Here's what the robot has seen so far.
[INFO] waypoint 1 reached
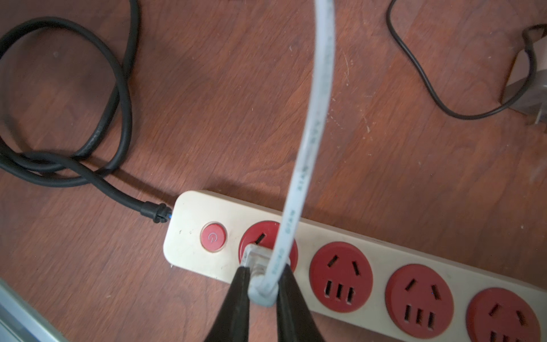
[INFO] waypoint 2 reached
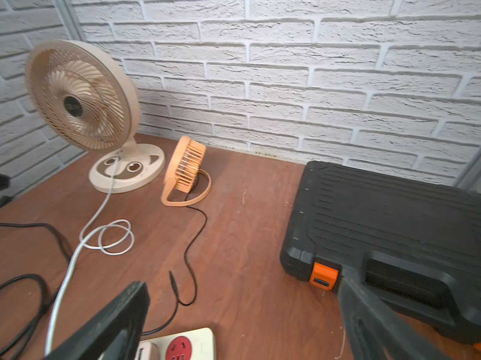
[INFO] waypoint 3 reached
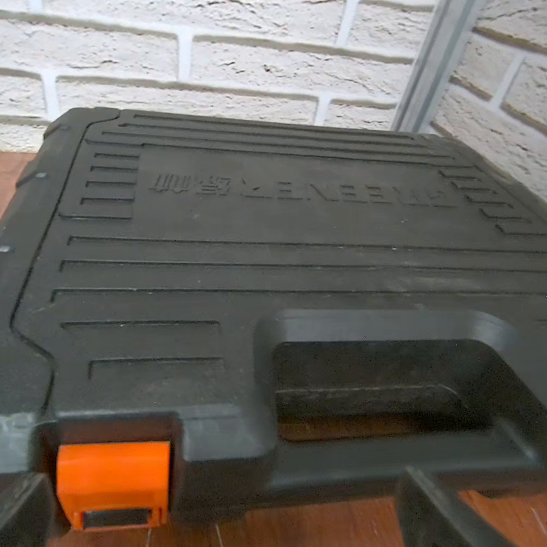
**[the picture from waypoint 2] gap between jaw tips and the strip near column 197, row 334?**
0.271 m

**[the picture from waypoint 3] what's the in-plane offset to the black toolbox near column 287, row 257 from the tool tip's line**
0.028 m right; 0.017 m up

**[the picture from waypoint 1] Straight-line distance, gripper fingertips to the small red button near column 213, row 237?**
0.041 m

